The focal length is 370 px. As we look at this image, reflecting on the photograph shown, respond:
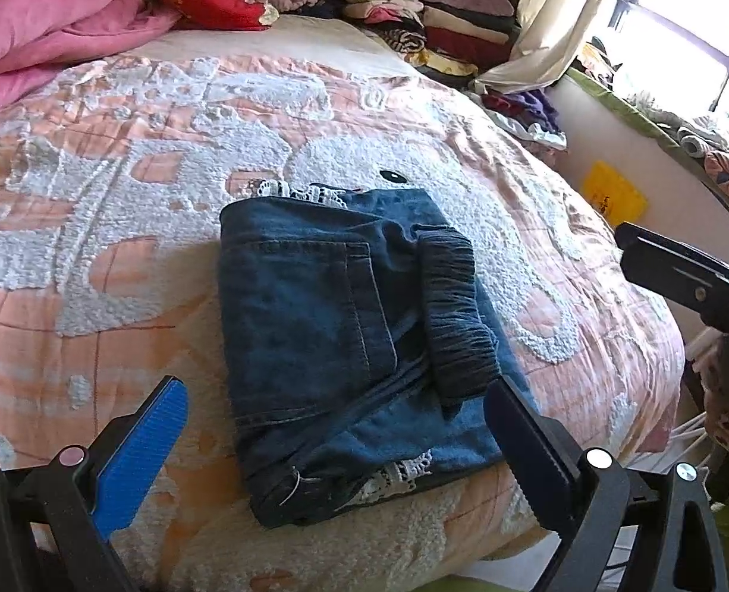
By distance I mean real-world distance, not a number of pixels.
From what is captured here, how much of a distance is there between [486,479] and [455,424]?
5.2 centimetres

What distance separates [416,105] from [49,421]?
0.687 metres

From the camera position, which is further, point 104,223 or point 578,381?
point 578,381

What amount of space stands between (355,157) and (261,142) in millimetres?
106

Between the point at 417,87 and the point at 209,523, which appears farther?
the point at 417,87

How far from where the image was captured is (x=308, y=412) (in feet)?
0.525

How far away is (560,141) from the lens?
1.360m

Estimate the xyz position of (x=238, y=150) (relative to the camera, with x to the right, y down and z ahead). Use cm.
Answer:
(-12.5, -14.5, 33.0)

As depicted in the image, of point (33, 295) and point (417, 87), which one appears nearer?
point (33, 295)

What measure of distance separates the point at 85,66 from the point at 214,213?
1.682 feet

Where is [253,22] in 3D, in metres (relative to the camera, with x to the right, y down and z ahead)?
(-0.311, -0.802, 0.819)

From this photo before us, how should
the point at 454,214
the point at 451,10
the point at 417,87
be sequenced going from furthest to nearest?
the point at 451,10 > the point at 417,87 > the point at 454,214

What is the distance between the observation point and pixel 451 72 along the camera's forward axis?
154.3 cm

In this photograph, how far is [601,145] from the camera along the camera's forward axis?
4.494ft

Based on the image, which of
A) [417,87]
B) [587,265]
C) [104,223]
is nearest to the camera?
[104,223]

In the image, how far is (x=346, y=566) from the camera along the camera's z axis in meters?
0.167

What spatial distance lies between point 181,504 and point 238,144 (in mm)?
328

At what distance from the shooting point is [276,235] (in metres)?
0.199

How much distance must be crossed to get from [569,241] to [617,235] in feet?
0.776

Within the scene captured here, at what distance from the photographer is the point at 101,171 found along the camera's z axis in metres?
0.256

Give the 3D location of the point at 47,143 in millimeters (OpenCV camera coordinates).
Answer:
(-308, -148, 234)

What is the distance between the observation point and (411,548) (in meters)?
0.182

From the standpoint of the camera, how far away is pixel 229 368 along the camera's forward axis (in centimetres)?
17.2
